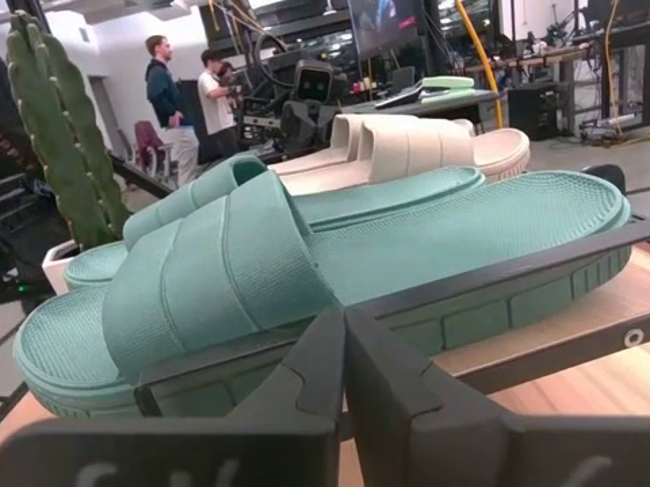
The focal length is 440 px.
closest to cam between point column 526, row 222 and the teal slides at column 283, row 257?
the teal slides at column 283, row 257
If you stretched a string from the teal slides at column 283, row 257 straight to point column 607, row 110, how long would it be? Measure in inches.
approximately 204.4 inches
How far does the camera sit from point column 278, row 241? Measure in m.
approximately 0.142 meters
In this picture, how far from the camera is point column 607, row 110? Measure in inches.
approximately 171.5 inches
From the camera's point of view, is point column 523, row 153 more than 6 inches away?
yes
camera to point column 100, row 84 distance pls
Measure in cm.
approximately 523.5 centimeters
